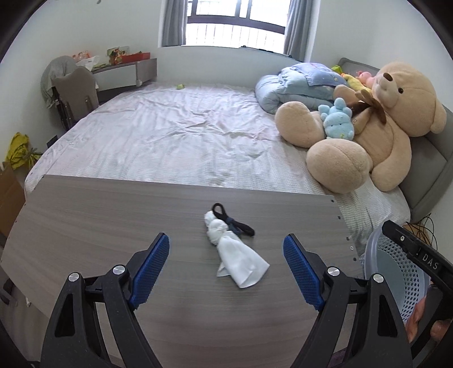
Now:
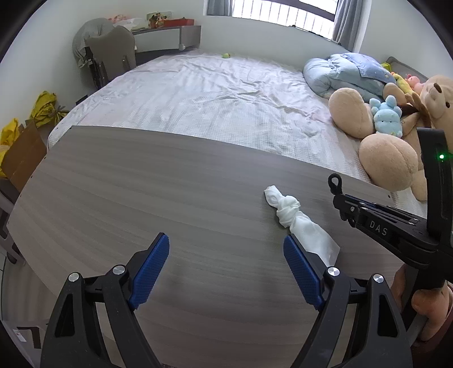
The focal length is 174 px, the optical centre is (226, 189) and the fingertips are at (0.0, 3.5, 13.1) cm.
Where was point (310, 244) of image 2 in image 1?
[229, 260]
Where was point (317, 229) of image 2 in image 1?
[239, 247]
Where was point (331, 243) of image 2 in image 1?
[255, 258]
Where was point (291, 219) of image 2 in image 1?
[217, 238]
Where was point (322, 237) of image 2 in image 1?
[243, 254]
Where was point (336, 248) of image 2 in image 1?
[261, 263]
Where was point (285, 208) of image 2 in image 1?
[211, 229]
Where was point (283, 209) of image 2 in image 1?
[210, 230]
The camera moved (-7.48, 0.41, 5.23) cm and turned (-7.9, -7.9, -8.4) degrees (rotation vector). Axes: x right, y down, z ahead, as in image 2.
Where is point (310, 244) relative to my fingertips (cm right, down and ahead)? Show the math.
In image 1: (229, 260)
Lens distortion: too large to triangulate
Depth by eye ≈ 16.8 cm
Right of the camera ≈ 9.2 cm
Down from the camera ≈ 6.0 cm
From the fingertips = (right, down, depth) - fingertips = (9.2, 6.0, 16.8) - (0.0, 3.5, 13.1) = (9.2, 2.5, 3.7) cm
Is that point where the fingertips would close? no
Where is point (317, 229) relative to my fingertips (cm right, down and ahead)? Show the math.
In image 1: (239, 247)
Lens distortion: too large to triangulate
Depth by eye ≈ 17.4 cm
Right of the camera ≈ 10.3 cm
Down from the camera ≈ 4.5 cm
From the fingertips = (right, down, depth) - fingertips = (10.3, 4.5, 17.4) - (0.0, 3.5, 13.1) = (10.3, 1.0, 4.3) cm
Is that point where the fingertips would close? no
